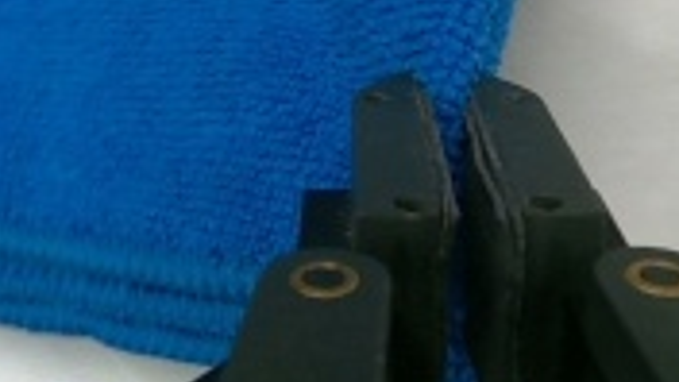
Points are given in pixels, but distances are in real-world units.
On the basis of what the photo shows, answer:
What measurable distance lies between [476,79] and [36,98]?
8.6 centimetres

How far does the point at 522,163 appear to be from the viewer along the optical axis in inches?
3.28

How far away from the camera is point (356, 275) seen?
0.233ft

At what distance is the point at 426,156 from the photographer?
3.35 inches

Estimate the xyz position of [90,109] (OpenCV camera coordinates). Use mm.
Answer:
(-44, -14, 148)

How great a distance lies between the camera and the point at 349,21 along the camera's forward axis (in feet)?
0.424

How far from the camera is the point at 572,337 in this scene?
7.6 centimetres

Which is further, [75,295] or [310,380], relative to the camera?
[75,295]

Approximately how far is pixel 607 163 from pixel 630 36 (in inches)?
0.92

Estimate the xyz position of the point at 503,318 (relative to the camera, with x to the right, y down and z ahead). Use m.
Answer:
(0.015, 0.011, 0.077)

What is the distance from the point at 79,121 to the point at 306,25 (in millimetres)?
45

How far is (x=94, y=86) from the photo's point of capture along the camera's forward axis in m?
0.150

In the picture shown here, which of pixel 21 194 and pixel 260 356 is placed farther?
pixel 21 194

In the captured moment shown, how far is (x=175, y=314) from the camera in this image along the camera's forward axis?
0.422ft

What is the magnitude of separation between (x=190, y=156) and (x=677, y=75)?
0.082 m

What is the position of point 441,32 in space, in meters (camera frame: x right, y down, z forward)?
(0.014, -0.022, 0.116)

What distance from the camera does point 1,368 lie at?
152 millimetres

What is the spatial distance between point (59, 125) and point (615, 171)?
96mm

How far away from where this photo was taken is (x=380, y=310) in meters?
0.067

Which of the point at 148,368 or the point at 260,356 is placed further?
the point at 148,368
